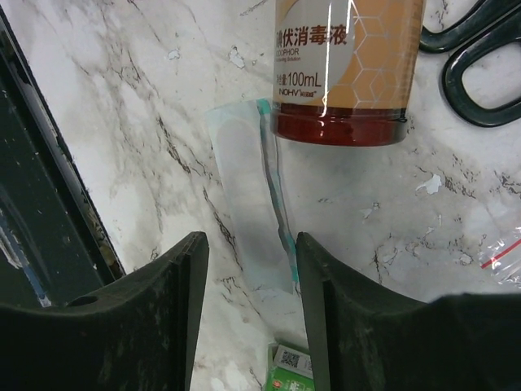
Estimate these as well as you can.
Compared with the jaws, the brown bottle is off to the right.
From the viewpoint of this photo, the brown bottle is 8.2 cm away.
